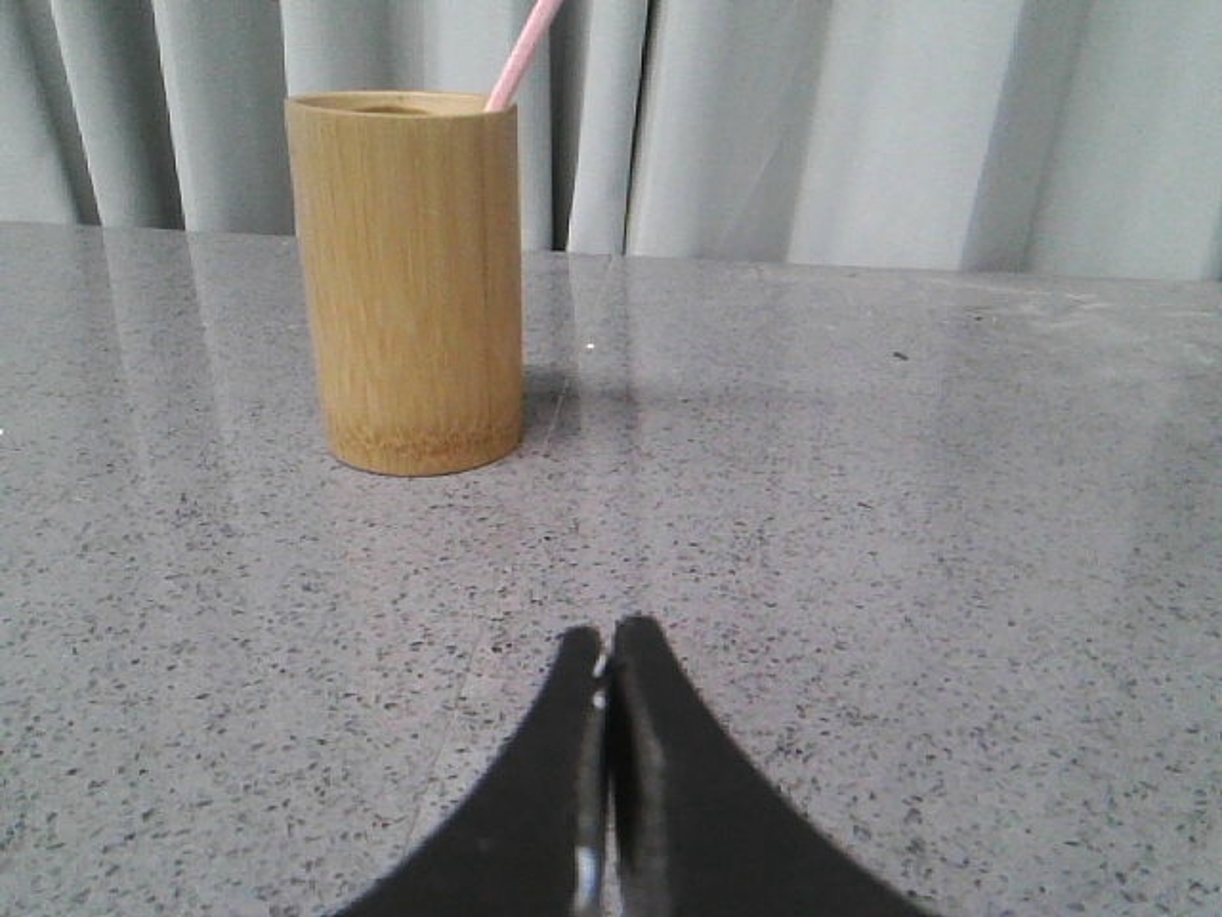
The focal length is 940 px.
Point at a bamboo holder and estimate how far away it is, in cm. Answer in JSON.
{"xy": [405, 277], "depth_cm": 31.7}
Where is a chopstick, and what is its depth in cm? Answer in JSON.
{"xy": [529, 50], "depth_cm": 31.9}
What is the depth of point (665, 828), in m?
0.071
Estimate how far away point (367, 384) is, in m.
0.336
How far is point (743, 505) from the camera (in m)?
0.339
